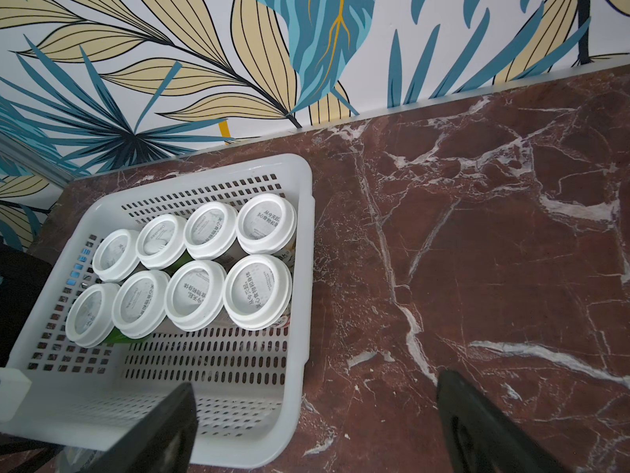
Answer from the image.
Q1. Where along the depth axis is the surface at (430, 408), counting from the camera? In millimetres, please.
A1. 249mm.

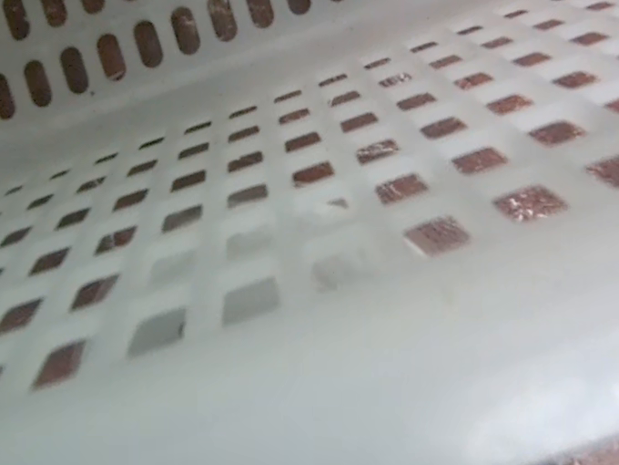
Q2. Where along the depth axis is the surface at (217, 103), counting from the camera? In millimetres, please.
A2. 142mm.

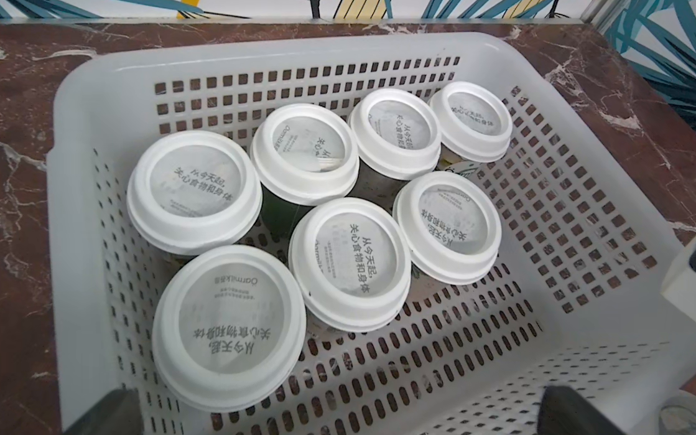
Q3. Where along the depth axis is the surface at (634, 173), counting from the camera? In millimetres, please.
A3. 501mm.

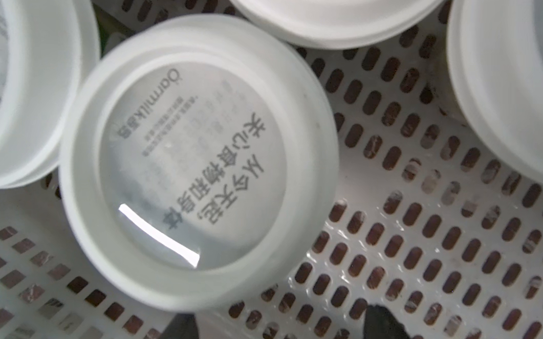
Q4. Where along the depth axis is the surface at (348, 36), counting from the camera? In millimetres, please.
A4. 80mm.

